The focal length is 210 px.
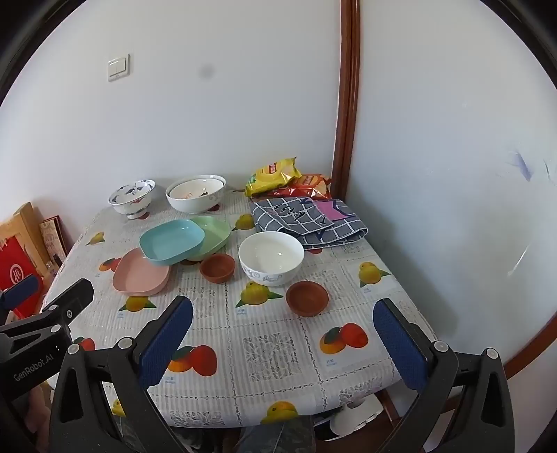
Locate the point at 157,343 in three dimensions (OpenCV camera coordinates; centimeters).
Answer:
(-4.7, 4.0, 6.3)

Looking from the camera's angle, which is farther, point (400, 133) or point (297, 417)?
point (400, 133)

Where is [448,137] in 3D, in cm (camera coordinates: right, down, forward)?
(37.2, -22.5, 33.3)

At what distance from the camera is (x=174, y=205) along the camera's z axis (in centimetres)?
56.4

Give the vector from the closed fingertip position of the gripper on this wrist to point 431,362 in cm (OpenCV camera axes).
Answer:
(5.4, 1.0, -7.4)

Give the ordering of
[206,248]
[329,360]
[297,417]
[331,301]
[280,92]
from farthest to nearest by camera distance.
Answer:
1. [280,92]
2. [206,248]
3. [331,301]
4. [329,360]
5. [297,417]

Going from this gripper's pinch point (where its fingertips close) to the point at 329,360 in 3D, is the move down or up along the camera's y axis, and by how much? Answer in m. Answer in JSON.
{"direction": "down", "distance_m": 0.153}

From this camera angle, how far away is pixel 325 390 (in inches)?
9.66

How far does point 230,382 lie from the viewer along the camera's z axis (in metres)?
0.251

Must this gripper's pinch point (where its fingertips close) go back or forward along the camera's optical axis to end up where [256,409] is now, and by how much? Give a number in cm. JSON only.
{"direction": "forward", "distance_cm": 9.2}

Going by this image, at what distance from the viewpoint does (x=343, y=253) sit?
1.608 feet

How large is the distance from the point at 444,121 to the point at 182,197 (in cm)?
78.6

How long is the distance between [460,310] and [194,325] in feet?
1.860

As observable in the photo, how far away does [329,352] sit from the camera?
29.7cm

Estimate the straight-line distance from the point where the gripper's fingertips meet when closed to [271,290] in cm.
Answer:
27.9

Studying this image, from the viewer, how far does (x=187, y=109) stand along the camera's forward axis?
567 millimetres

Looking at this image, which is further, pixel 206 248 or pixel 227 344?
pixel 206 248

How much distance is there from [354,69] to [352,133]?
9.98 inches

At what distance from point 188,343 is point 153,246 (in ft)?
0.803

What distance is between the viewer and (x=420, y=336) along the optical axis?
0.226 ft

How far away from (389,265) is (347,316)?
354 mm

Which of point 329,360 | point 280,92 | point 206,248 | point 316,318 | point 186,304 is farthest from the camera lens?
point 280,92

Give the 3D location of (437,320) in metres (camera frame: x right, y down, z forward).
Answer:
(0.401, 0.214, 0.418)

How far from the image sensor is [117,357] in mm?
48

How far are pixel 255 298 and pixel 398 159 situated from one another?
523 mm

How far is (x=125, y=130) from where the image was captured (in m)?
0.529

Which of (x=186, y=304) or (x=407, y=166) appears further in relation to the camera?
(x=407, y=166)
